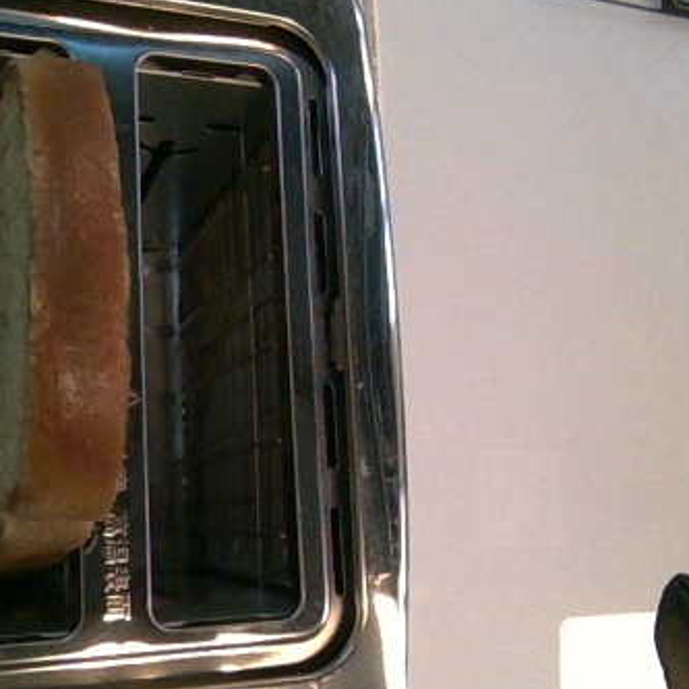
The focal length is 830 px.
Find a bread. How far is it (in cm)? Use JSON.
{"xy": [48, 207], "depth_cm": 14.8}
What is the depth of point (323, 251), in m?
0.225
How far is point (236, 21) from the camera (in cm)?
21.7
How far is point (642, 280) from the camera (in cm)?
51.0
